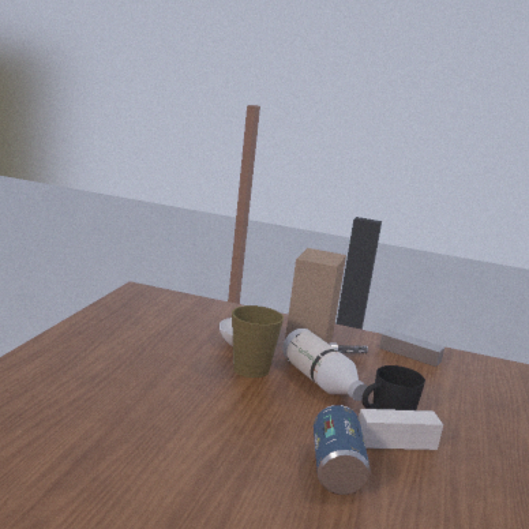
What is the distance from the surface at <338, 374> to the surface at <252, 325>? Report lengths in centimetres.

15.8

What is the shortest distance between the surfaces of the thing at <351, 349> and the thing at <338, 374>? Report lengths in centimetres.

4.0

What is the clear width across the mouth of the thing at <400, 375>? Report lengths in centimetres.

7.4

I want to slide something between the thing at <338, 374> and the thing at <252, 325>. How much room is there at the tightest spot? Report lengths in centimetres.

2.7

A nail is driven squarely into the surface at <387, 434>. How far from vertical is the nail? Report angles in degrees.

90

